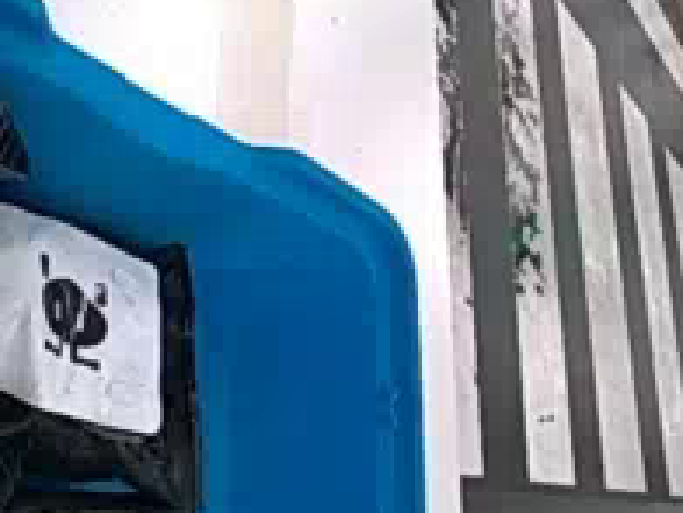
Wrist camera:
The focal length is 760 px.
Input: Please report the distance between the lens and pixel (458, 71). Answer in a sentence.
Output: The distance from the camera to pixel (458, 71) is 8.4 feet.
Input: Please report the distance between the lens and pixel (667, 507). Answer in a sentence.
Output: The distance from the camera to pixel (667, 507) is 12.0 feet.
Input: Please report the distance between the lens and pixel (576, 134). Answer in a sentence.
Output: The distance from the camera to pixel (576, 134) is 11.7 feet.
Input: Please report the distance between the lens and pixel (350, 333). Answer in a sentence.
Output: The distance from the camera to pixel (350, 333) is 0.9 feet.
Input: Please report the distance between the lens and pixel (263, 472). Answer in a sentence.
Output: The distance from the camera to pixel (263, 472) is 0.9 feet.
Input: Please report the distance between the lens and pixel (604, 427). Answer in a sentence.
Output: The distance from the camera to pixel (604, 427) is 10.2 feet.
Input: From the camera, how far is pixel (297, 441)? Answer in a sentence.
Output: Measured from the camera, pixel (297, 441) is 0.9 feet away.
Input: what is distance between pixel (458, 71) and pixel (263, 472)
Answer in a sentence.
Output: The vector from pixel (458, 71) to pixel (263, 472) has a length of 8.0 feet.
